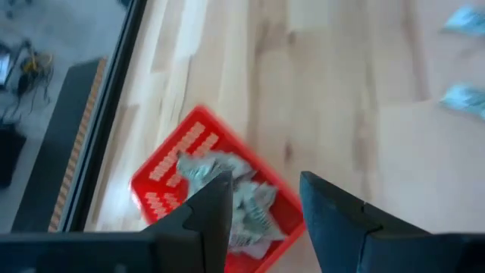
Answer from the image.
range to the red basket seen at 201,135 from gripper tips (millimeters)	165
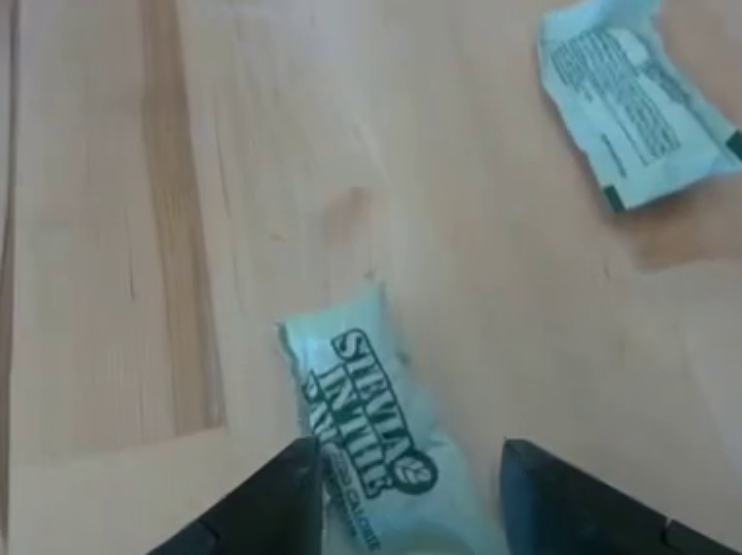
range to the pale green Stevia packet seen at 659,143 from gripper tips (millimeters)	85
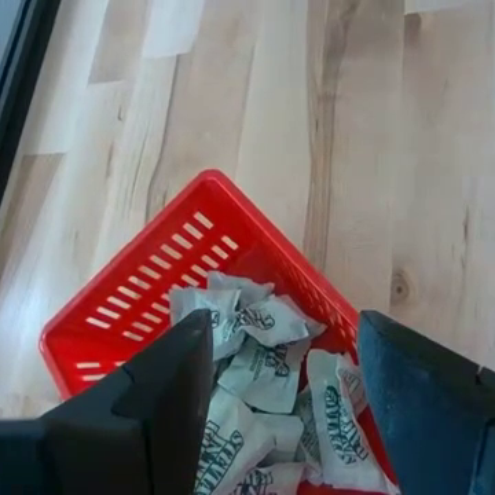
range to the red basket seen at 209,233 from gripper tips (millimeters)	110
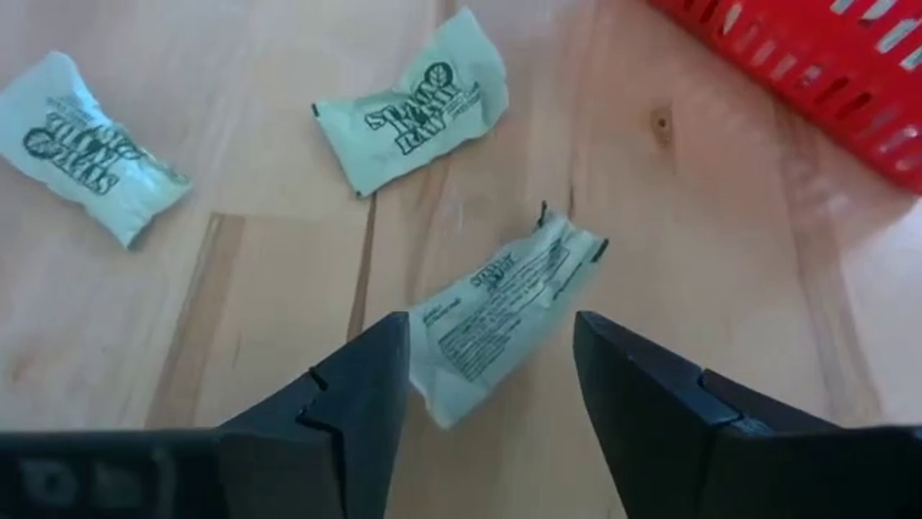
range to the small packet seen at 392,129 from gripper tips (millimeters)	67
